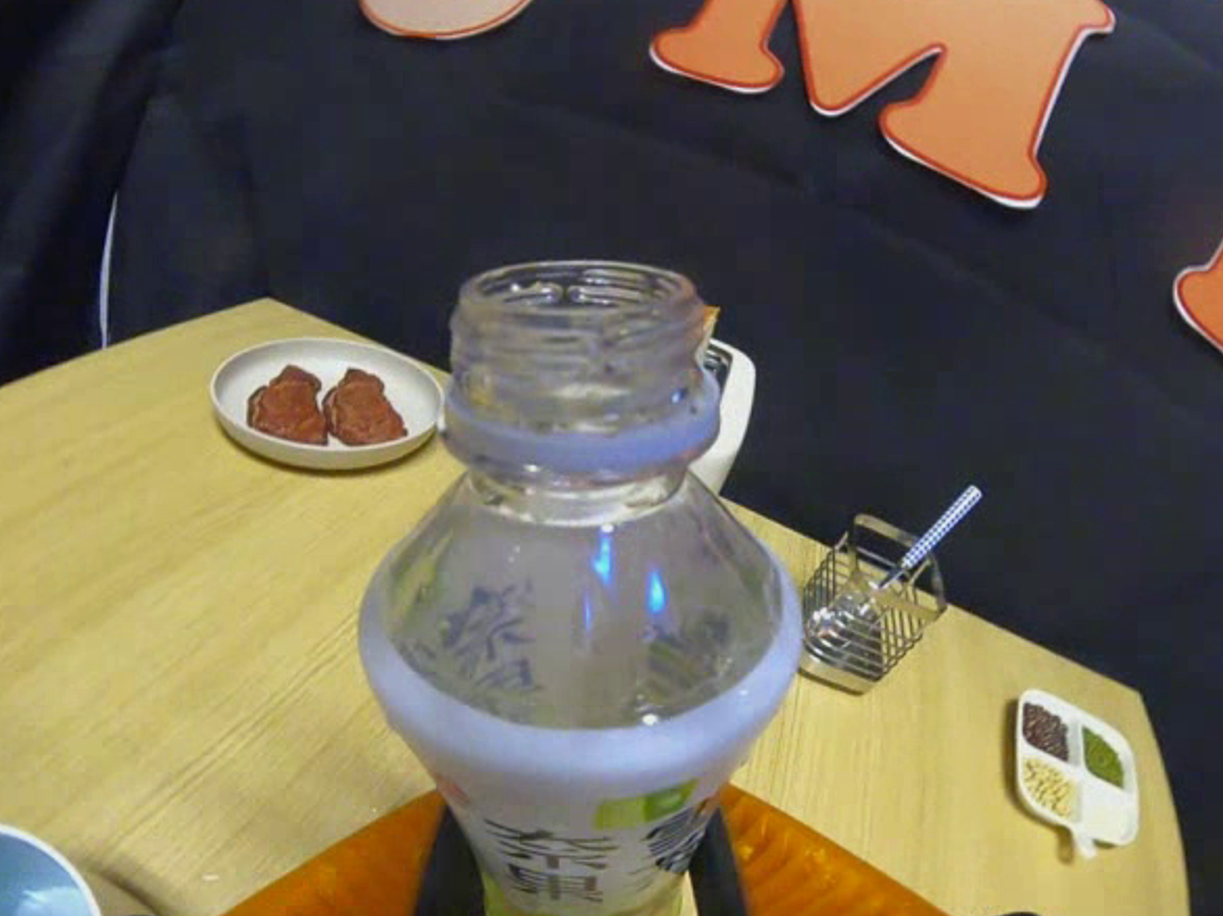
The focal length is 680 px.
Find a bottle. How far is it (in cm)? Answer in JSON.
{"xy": [581, 614], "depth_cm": 7.7}
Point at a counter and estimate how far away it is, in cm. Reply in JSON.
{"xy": [111, 614], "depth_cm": 32.1}
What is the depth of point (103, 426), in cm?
46.6
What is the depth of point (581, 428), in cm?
7.0
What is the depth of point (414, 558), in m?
0.087
